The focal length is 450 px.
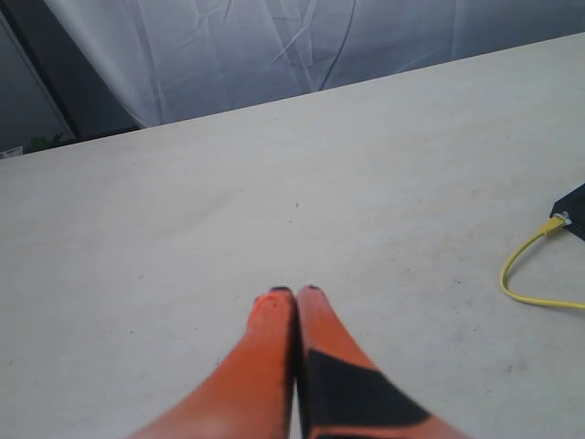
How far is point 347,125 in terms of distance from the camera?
626 millimetres

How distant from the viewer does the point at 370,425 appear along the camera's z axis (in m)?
0.061

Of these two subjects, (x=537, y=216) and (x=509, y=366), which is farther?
(x=537, y=216)

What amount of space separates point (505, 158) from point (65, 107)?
3.190 feet

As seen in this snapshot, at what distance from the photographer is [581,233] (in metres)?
0.435

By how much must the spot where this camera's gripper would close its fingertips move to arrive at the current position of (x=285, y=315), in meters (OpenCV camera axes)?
(-0.003, -0.007, -0.022)

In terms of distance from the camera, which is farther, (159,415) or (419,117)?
(419,117)

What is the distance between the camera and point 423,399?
1.194 feet

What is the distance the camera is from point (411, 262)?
45.5 cm

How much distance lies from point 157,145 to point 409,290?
0.412 metres

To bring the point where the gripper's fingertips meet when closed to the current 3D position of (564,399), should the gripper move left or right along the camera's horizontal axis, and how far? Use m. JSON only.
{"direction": "right", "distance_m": 0.209}

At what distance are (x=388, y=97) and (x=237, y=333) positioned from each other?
411 mm

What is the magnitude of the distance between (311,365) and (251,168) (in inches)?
20.37

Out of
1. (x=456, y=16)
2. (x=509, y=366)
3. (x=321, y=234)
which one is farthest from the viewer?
(x=456, y=16)

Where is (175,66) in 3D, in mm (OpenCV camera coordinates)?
(-184, -211, 720)

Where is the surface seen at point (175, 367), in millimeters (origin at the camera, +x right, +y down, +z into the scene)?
(-105, 152, 411)

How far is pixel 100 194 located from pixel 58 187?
0.227 feet

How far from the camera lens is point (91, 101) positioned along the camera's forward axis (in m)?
1.071

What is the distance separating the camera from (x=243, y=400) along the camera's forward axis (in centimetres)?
6.8

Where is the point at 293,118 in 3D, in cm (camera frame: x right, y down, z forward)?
(0.5, -11.8, 65.6)

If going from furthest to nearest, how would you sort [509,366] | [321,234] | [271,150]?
[271,150] > [321,234] > [509,366]

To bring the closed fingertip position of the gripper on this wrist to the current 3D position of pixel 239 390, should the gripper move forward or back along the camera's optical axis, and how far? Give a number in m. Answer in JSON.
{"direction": "back", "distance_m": 0.049}

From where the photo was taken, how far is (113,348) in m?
0.432

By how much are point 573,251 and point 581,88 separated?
29.2 cm

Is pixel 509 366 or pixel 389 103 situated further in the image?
pixel 389 103

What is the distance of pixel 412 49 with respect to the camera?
0.772 meters

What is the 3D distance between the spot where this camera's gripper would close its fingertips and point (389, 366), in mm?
300
